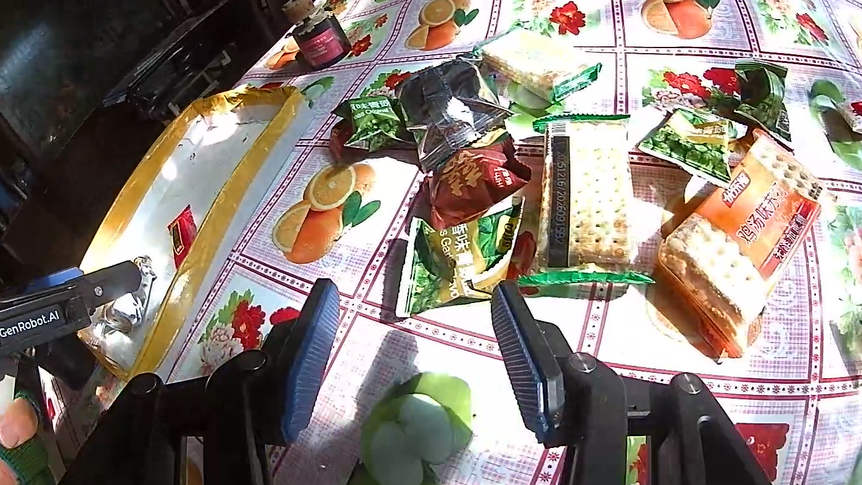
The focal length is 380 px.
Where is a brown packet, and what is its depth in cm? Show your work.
Location: (472, 176)
Endpoints: (430, 207), (515, 156)
Size in the image = √((515 − 430)² + (207 − 156)²) = 99 px
Physical size ≈ 5.4 cm
Distance = focal length × physical size ÷ size in the image = 380 × 5.4 ÷ 99 = 20.7 cm
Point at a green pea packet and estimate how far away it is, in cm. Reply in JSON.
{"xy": [457, 263], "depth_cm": 16.9}
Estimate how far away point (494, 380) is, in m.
0.15
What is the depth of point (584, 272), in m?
0.16
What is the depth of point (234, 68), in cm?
168.6
